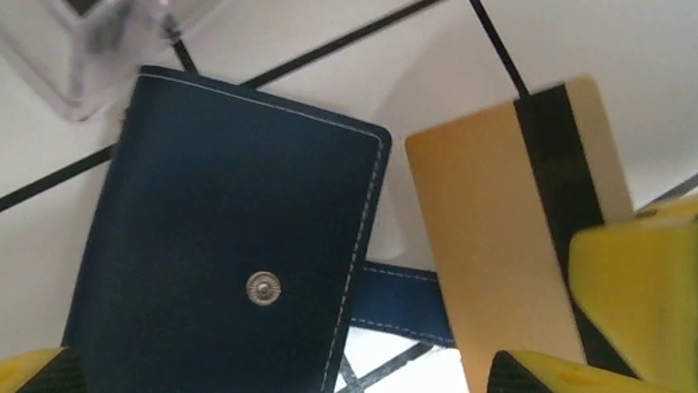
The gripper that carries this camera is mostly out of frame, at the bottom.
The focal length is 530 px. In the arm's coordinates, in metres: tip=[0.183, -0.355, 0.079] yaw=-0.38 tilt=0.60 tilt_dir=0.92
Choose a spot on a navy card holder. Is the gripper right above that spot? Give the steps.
Navy card holder: pixel (227, 286)
Where the gripper would land: (249, 327)
Gap right in the image ≈ -0.007 m
Gap up in the image ≈ 0.011 m
Image right, in the arm's axes = (cos(yaw), sin(yaw)) = (cos(-0.38), sin(-0.38)) = (0.929, -0.371)
Image up, in the arm's axes = (-sin(yaw), cos(yaw)) = (0.371, 0.929)
Move = gap right · image right + gap up · image up = -0.007 · (0.929, -0.371) + 0.011 · (0.371, 0.929) = (-0.002, 0.013) m
Target = tip + move = (0.183, -0.355) + (-0.002, 0.013) = (0.181, -0.342) m
Distance to move = √((-0.002)² + 0.013²) = 0.013 m
Lined up (within 0.02 m)? 0.013 < 0.02, so yes
